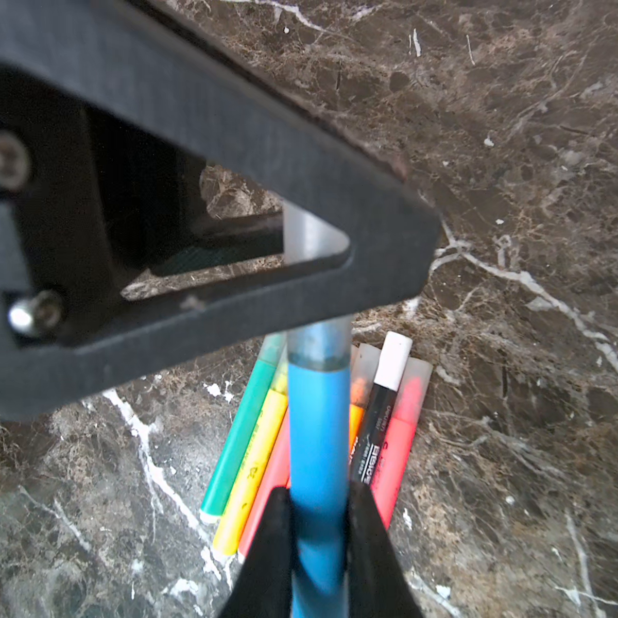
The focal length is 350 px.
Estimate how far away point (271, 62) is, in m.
0.31
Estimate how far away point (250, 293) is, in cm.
6.0
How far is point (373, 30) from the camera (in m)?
0.29
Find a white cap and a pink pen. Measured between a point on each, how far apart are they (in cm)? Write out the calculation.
White cap: pixel (395, 353), depth ≈ 21.0 cm
Pink pen: pixel (401, 428), depth ≈ 20.1 cm
Offset across the image ≈ 4.0 cm
Depth offset = 21.0 − 20.1 = 0.9 cm
Total distance = √(offset across the image² + depth offset²) = √(4.0² + 0.9²) = 4.1 cm
